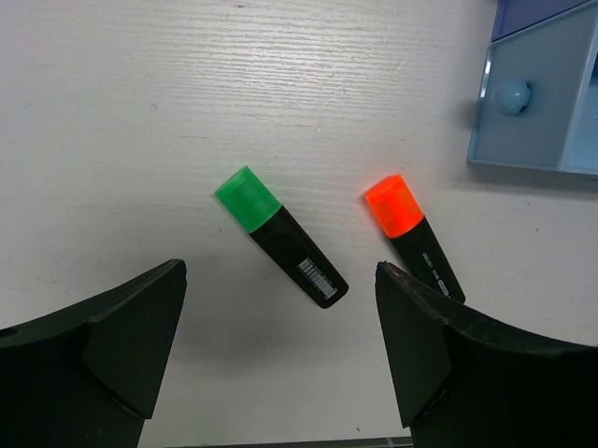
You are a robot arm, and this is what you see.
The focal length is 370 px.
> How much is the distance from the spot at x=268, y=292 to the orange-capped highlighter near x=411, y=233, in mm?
The distance is about 100 millimeters.
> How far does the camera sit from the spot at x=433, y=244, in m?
0.237 meters, roughly.
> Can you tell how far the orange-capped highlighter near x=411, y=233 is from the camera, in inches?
The depth is 9.1 inches.
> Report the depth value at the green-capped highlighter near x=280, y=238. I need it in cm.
Looks like 22.2 centimeters.
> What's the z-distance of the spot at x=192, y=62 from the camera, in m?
Roughly 0.208 meters from the viewpoint.
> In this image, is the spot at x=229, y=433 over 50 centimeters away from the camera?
No
